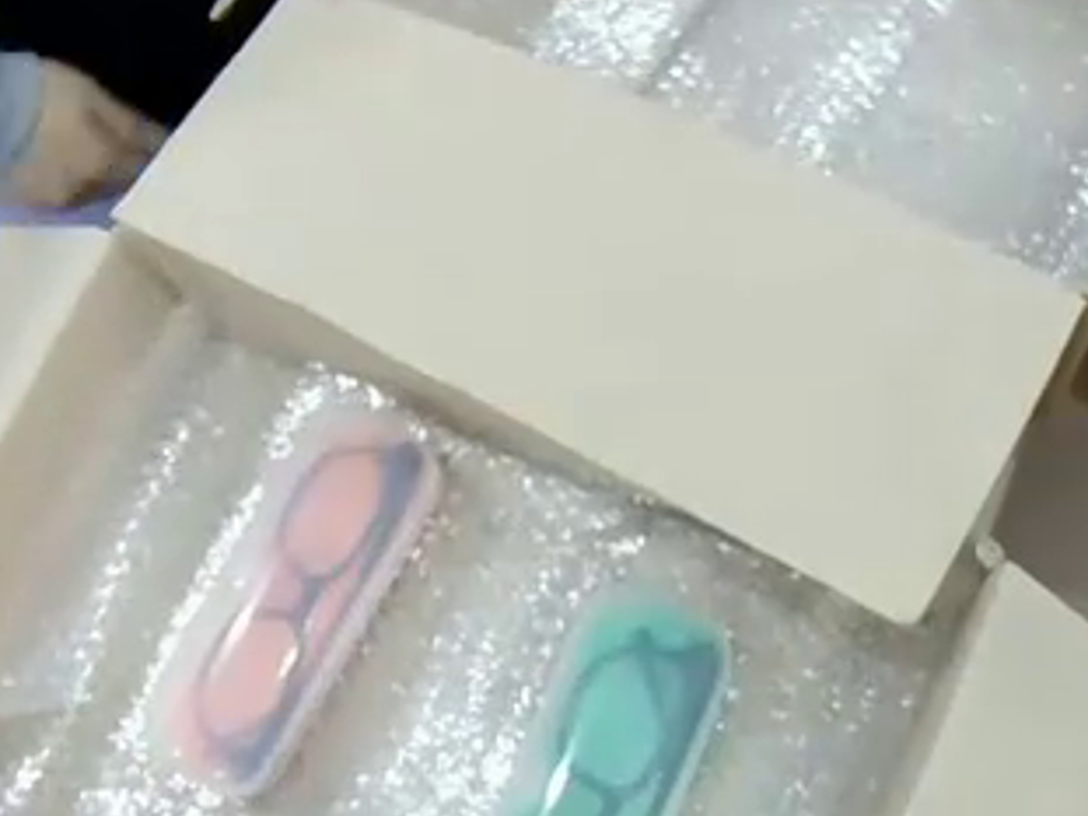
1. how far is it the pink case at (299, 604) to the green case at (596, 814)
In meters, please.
The distance is about 0.154 m.
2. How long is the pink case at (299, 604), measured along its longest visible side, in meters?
Best guess, 0.163 m.
